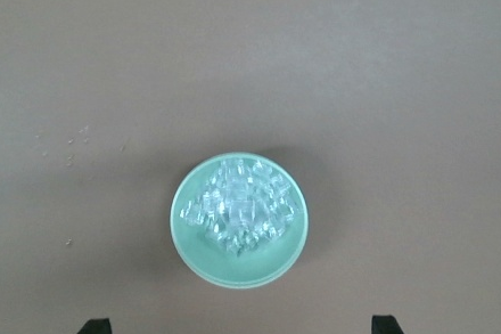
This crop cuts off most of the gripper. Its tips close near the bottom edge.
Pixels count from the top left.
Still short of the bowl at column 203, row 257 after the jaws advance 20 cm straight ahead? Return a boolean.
True
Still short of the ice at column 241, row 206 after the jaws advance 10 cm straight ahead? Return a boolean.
True
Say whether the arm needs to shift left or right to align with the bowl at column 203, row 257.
left
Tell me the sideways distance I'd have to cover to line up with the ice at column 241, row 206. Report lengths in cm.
left: 1.7
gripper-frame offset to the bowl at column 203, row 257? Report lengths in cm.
left: 5.6; down: 6.7; forward: 28.0
